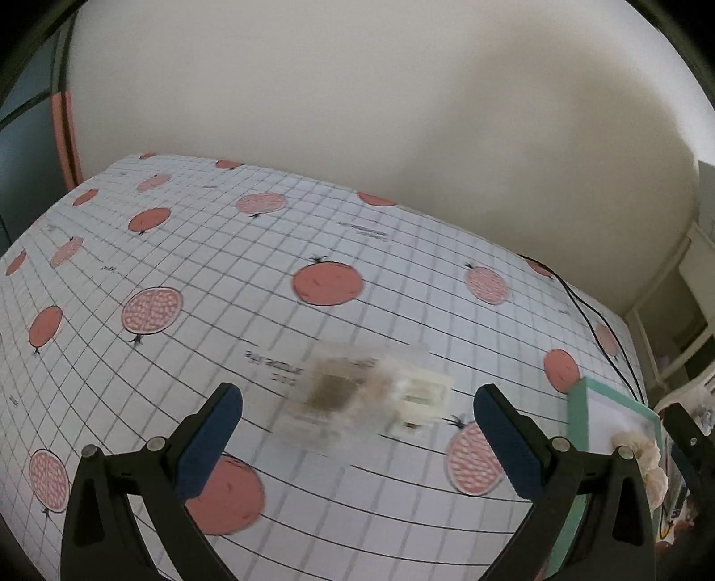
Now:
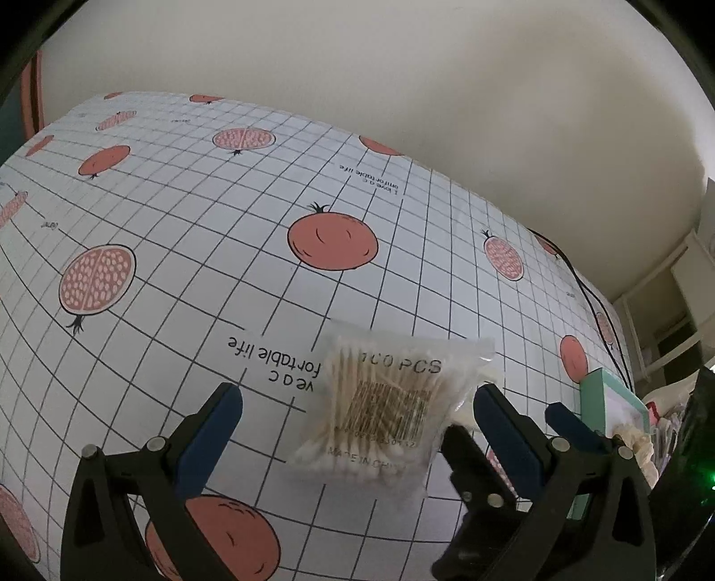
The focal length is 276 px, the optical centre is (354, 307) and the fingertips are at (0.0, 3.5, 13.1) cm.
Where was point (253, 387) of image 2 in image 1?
[261, 384]
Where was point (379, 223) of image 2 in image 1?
[366, 267]
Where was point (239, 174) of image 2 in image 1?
[257, 234]
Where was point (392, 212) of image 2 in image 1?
[379, 257]
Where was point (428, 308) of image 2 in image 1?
[402, 331]
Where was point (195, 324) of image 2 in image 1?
[224, 342]
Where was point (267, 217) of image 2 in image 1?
[278, 268]
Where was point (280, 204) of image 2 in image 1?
[288, 258]
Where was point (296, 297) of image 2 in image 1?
[295, 325]
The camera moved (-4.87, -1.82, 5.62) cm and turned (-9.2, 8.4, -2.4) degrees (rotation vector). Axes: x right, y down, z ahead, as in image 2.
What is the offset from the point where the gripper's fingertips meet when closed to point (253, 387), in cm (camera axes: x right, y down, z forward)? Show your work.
In image 1: (261, 384)
Lens distortion: small
Corrected for the turn = (261, 384) rotated by (9.2, -8.4, 2.4) degrees = (215, 336)
Disparity in y = 336 - 387 = -51 px
Pixels from centre = 336 - 307 = 29 px
Depth = (focal length * move down - pixels from centre * move ahead) / disparity = (276 * (-1.82) - 29 * 5.62) / (-51) = (-502.32 - 162.98) / (-51) = -665.3 / (-51) = 13.0 cm
Right of the camera ≈ -5.2 cm
Down from the camera ≈ 4.1 cm
Offset = (right, down, depth) - fingertips = (-5.2, 4.1, 13.0) - (0.0, 3.5, 13.1) = (-5.2, 0.6, -0.1) cm
Between the fingers? no
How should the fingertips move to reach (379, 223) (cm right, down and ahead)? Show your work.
In image 1: (366, 267)
Lens distortion: small
Corrected for the turn = (366, 267) rotated by (9.2, -8.4, 2.4) degrees = (328, 220)
Disparity in x = 328 - 379 = -51 px
Pixels from centre = 328 - 354 = -26 px
Depth = (focal length * move right - pixels from centre * move ahead) / disparity = (276 * (-4.87) - (-26) * 5.62) / (-51) = (-1344.12 - (-146.12)) / (-51) = -1198 / (-51) = 23.5 cm
Right of the camera ≈ 2.2 cm
Down from the camera ≈ -7.4 cm
Offset = (right, down, depth) - fingertips = (2.2, -7.4, 23.5) - (0.0, 3.5, 13.1) = (2.2, -10.9, 10.4) cm
Between the fingers? no
